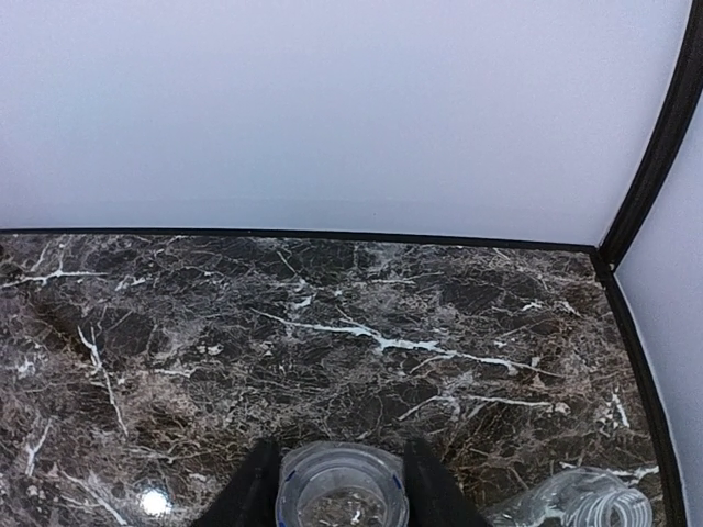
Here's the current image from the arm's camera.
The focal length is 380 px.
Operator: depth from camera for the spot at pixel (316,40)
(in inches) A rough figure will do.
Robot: Close to 13 inches.
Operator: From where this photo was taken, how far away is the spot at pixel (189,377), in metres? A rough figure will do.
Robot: Somewhere near 0.34 metres.
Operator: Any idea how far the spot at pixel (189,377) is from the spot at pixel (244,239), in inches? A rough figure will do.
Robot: Roughly 8 inches.
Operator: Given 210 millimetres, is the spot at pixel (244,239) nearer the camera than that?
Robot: no
